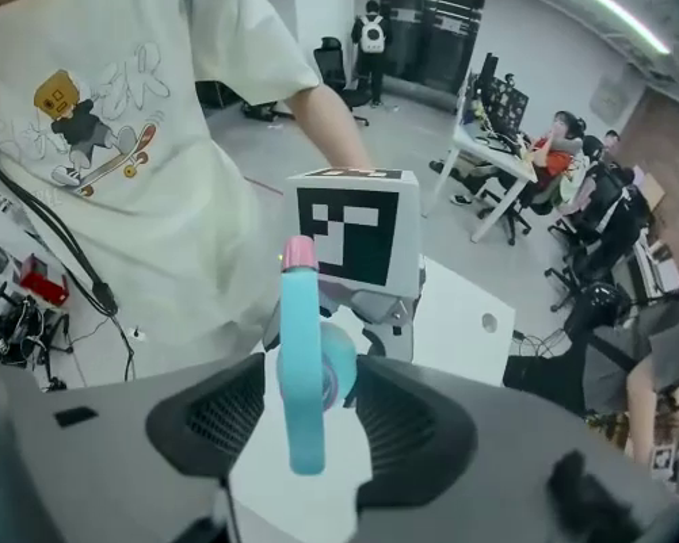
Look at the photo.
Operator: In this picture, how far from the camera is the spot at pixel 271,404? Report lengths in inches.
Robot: 16
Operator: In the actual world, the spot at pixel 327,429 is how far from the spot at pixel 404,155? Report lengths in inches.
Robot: 113
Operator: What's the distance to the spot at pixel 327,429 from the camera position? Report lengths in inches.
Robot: 16
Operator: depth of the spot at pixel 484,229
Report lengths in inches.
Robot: 66
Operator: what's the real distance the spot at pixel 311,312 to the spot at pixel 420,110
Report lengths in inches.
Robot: 195
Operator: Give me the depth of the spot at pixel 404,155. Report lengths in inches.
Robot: 94
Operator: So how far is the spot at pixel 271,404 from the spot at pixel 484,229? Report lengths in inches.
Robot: 81
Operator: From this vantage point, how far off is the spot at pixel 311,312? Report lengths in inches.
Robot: 4
